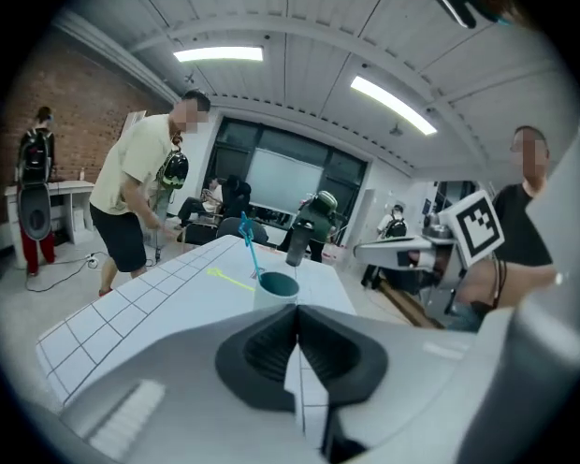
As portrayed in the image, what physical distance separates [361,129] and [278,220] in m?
2.73

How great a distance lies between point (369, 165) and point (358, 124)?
1016 millimetres

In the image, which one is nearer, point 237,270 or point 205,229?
point 237,270

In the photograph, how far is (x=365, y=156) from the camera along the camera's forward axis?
2.84m

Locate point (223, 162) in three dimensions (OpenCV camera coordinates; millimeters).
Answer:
(-1592, -1659, 2994)

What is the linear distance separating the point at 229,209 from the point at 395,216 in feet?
9.77

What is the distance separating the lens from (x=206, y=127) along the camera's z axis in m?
2.43

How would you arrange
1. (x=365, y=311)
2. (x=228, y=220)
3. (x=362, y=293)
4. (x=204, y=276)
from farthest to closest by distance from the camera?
(x=362, y=293) > (x=365, y=311) > (x=228, y=220) > (x=204, y=276)

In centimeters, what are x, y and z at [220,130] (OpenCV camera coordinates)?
(-167.8, -243.6, 277.5)

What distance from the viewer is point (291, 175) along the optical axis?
3.15m

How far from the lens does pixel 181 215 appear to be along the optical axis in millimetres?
2293

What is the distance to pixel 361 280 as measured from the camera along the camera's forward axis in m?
2.73

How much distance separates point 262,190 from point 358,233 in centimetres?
234.0

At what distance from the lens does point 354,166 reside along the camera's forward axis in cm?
314.4

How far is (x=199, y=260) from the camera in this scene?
42.6 cm

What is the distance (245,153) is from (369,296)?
3.92 meters

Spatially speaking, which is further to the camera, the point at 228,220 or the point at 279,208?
the point at 279,208

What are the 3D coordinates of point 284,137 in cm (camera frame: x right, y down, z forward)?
(-13.0, -221.6, 296.9)

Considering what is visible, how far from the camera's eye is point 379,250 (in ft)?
0.54

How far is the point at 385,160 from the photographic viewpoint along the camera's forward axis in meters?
2.71

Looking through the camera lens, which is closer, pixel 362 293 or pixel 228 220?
pixel 228 220

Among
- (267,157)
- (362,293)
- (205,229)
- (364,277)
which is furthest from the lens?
(267,157)

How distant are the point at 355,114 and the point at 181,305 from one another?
317.0 cm
